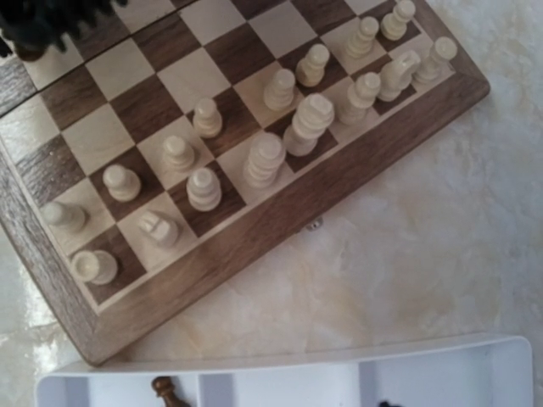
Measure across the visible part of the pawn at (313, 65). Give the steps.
Real size: about 1.5 cm
Edges: (303, 57), (324, 74)
Apparent size = sqrt((324 - 303)^2 + (74 - 57)^2) = 27 px
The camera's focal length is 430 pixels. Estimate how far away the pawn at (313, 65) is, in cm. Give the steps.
Depth = focal length * real size / apparent size = 430 * 1.5 / 27 = 23.9 cm
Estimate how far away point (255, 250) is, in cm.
22.1
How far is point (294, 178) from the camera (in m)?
0.229
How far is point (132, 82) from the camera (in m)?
0.227
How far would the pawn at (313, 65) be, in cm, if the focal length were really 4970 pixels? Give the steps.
Depth = focal length * real size / apparent size = 4970 * 1.5 / 27 = 276.1 cm
